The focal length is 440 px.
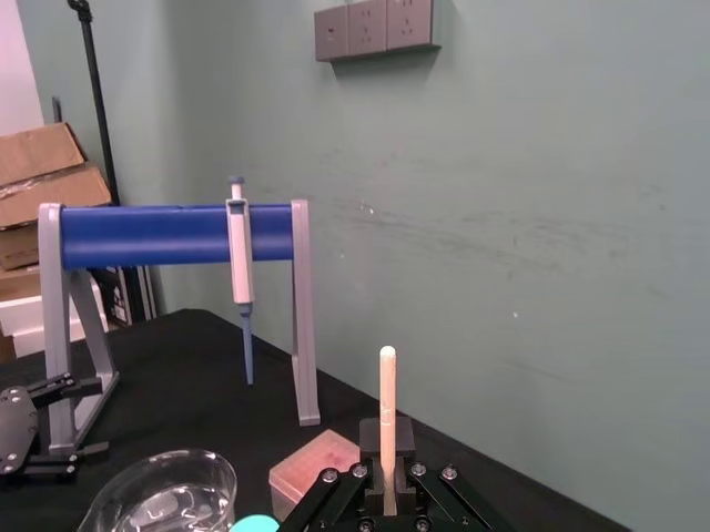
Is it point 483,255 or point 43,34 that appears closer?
point 483,255

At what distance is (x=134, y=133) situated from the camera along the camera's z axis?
1.54 metres

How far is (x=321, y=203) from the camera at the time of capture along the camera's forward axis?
98.6cm

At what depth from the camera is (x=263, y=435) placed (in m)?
0.54

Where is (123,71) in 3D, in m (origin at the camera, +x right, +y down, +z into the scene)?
(-0.813, -0.697, 1.492)

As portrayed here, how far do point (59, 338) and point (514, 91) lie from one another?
0.68 meters

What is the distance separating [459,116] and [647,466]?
2.009 ft

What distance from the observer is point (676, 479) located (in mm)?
623

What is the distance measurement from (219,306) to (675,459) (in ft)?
4.03

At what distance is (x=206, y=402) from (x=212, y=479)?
29.1 centimetres

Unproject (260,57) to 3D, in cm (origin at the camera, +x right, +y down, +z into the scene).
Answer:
(-23.0, -50.3, 100.9)

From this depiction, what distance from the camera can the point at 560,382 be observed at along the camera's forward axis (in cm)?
70.8

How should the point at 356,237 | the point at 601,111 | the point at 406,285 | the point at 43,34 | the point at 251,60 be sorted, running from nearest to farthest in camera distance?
the point at 601,111, the point at 406,285, the point at 356,237, the point at 251,60, the point at 43,34

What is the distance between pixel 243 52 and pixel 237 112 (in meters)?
0.14

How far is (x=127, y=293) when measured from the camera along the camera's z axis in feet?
5.36

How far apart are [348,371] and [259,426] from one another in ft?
1.71

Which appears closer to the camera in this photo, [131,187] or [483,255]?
[483,255]

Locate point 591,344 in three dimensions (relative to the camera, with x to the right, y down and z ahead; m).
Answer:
(0.354, 0.108, 0.661)

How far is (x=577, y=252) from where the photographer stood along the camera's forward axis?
0.64 m

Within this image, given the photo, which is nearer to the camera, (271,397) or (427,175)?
(271,397)

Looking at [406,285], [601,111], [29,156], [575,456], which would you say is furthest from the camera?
[29,156]

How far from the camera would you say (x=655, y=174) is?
559mm

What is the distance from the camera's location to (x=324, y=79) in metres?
0.90
